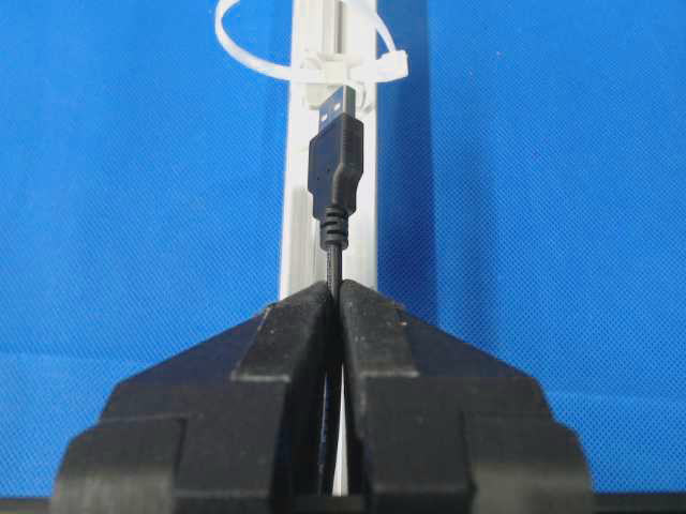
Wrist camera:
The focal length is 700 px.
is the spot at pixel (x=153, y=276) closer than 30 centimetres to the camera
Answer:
Yes.
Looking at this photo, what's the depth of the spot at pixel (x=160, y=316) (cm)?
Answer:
23.4 centimetres.
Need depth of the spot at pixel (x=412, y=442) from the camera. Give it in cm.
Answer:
It's 8.0 centimetres away.
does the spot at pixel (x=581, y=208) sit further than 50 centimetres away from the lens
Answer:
No.
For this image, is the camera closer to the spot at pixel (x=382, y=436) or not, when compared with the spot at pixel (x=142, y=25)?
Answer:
Yes.
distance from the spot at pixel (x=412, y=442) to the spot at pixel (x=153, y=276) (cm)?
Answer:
17.5 centimetres or so.
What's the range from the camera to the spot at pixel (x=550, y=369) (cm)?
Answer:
Approximately 22.8 centimetres.
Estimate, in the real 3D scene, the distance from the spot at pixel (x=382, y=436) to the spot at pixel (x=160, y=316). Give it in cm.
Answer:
I get 16.7 centimetres.
